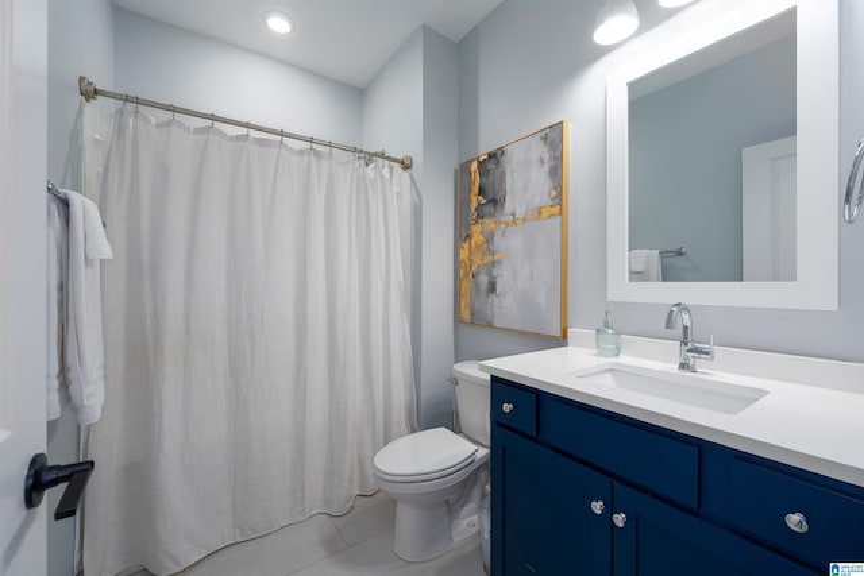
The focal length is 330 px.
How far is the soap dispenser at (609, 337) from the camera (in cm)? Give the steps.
Edge pixels: (608, 311), (608, 357)
Real size ≈ 17.7 cm
Apparent size = 357 − 311 = 46 px
Distance = focal length × real size / apparent size = 330 × 17.7 / 46 = 127.0 cm
